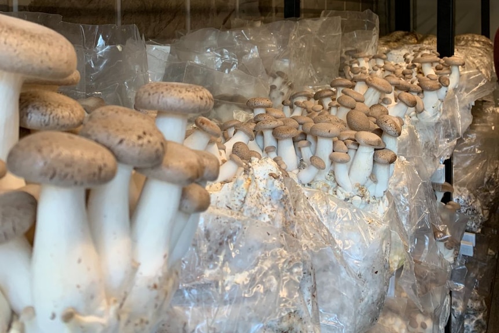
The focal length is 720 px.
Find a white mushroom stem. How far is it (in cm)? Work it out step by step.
Location: (113, 230)
Opposite edges: (117, 164), (118, 301)
Size in pixels = sqrt((118 - 117)**2 + (301 - 164)**2) = 137 px
Actual size ~ 8.1 cm
Distance = focal length * actual size / size in pixels = 720 * 8.1 / 137 = 42.6 cm
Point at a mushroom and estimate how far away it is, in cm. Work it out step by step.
Location: (114, 194)
Opposite edges: (109, 296), (125, 109)
Size in pixels = sqrt((125 - 109)**2 + (296 - 109)**2) = 188 px
Actual size ~ 11.1 cm
Distance = focal length * actual size / size in pixels = 720 * 11.1 / 188 = 42.5 cm
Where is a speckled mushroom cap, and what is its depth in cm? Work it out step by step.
Location: (61, 160)
Opposite edges: (8, 155), (116, 165)
Size in pixels = sqrt((116 - 8)**2 + (165 - 155)**2) = 108 px
Actual size ~ 5.6 cm
Distance = focal length * actual size / size in pixels = 720 * 5.6 / 108 = 37.3 cm
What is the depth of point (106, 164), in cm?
38.0
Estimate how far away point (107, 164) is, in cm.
38.1
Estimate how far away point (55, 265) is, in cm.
40.4
